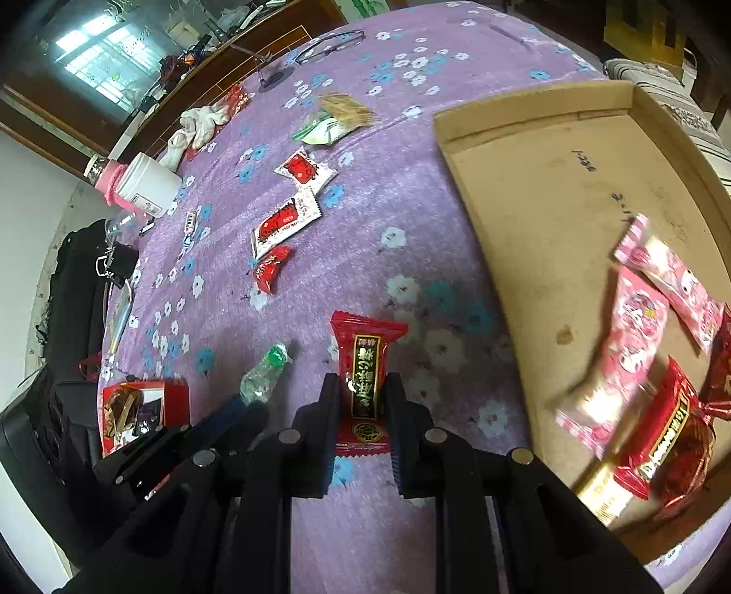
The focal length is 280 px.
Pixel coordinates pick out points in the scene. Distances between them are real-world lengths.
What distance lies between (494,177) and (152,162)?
0.497 m

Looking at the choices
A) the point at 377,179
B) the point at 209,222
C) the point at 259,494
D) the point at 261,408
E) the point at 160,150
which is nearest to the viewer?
the point at 259,494

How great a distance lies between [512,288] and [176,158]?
60.5 centimetres

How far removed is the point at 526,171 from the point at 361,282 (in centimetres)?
14.4

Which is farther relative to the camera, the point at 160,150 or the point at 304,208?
the point at 160,150

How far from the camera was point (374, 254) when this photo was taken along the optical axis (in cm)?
19.6

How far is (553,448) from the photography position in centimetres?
11.0

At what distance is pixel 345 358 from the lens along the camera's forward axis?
119 mm

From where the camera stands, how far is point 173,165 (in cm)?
42.6

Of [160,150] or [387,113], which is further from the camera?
[160,150]

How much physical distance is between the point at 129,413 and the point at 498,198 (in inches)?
17.74

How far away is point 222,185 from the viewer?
31.6cm

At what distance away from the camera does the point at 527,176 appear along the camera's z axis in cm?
16.2

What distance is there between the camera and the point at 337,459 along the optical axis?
16.0 centimetres

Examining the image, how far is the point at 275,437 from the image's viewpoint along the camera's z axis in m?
0.076

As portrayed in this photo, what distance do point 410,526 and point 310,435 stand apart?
11.4cm

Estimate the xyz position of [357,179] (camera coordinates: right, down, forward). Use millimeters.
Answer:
(-6, -99, 225)

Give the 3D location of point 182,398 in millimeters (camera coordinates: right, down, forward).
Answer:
(-183, 100, 226)

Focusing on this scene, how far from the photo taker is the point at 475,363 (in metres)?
0.148

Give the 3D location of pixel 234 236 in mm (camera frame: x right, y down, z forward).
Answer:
(-136, -63, 267)

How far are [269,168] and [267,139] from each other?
0.069 m

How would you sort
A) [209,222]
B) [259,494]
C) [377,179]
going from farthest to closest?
1. [209,222]
2. [377,179]
3. [259,494]

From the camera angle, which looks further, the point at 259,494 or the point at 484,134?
the point at 484,134
